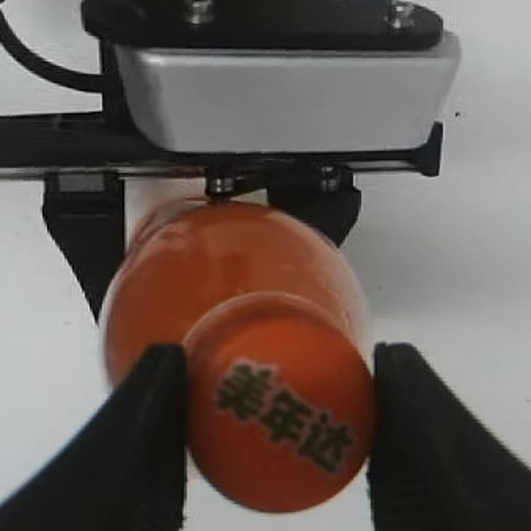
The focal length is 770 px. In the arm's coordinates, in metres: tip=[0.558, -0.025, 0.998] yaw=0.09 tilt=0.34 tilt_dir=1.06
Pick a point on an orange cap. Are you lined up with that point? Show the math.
Orange cap: at (281, 423)
Where the gripper would land: (281, 402)
Gap right in the image ≈ -0.004 m
Gap up in the image ≈ 0.002 m
Image right, in the arm's axes = (cos(yaw), sin(yaw)) = (cos(0.09), sin(0.09)) = (0.996, 0.090)
Image up, in the arm's axes = (-sin(yaw), cos(yaw)) = (-0.090, 0.996)
Move = gap right × image right + gap up × image up = -0.004 × (0.996, 0.090) + 0.002 × (-0.090, 0.996) = (-0.004, 0.002) m
New position = tip + move = (0.558, -0.025) + (-0.004, 0.002) = (0.554, -0.023) m
Length of the move = √((-0.004)² + 0.002²) = 0.004 m
Lined up (within 0.02 m)? 0.004 < 0.02, so yes
